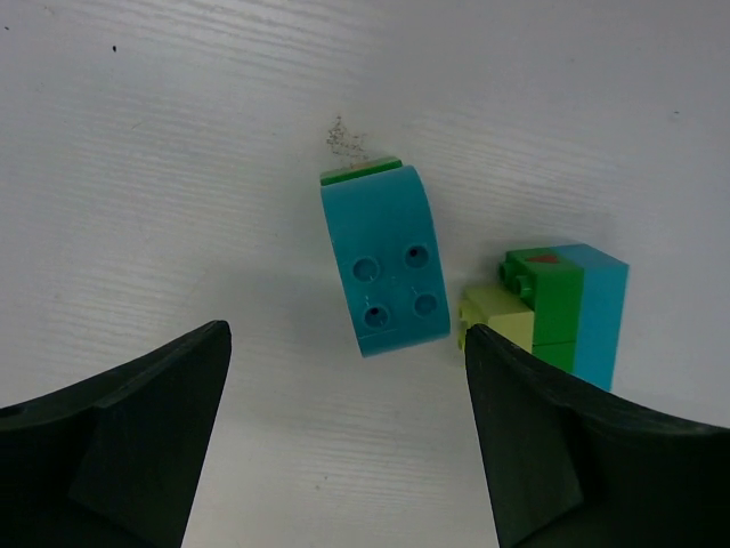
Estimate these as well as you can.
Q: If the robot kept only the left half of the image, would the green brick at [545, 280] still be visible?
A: No.
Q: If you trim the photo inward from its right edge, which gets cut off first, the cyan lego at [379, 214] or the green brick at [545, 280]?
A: The green brick.
